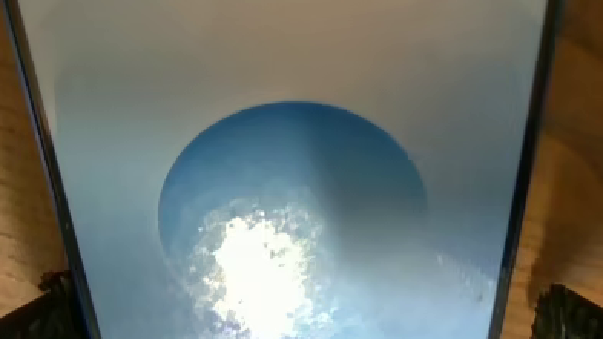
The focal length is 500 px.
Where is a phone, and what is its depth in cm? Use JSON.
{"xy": [284, 42], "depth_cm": 7.2}
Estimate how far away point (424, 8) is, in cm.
7.1
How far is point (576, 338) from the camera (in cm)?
8.7
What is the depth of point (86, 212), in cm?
8.3
